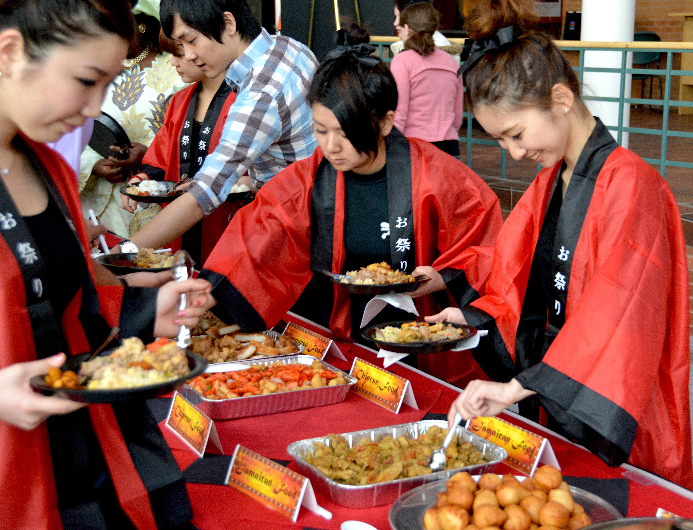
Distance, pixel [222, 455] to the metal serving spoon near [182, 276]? 1.1 ft
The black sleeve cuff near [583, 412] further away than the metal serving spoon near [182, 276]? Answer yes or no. no
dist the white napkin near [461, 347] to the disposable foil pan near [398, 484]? 1.6 ft
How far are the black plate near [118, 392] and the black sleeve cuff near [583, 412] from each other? 2.4 ft
